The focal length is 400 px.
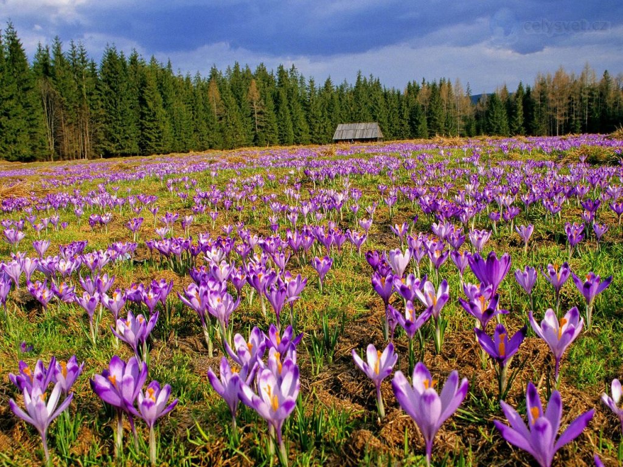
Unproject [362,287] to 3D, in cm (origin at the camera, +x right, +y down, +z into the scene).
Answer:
(45, 48, 350)

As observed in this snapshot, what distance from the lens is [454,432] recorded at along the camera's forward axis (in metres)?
1.66

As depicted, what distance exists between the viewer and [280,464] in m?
1.55

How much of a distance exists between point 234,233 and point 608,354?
4748 millimetres

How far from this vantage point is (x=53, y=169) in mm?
24859

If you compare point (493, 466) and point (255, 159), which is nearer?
point (493, 466)

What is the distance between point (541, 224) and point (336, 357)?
3.91 m

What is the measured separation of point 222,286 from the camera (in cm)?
246

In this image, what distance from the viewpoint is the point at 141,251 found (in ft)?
17.9

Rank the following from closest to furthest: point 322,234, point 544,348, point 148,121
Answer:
point 544,348
point 322,234
point 148,121

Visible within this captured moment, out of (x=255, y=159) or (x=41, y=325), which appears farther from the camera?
(x=255, y=159)

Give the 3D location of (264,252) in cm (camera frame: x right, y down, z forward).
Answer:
(-46, 19, 388)

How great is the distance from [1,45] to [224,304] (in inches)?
2412

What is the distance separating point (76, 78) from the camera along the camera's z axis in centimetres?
5750

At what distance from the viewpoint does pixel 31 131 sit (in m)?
45.9

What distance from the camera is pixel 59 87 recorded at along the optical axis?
171 feet

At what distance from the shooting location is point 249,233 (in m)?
4.13

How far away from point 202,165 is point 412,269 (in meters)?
13.8

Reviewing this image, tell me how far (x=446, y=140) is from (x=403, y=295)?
22.4m

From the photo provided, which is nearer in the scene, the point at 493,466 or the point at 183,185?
the point at 493,466

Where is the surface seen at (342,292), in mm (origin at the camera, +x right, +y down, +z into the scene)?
(268, 503, 3398)

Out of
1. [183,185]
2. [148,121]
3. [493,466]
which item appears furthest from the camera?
[148,121]

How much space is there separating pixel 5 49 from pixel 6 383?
203 ft
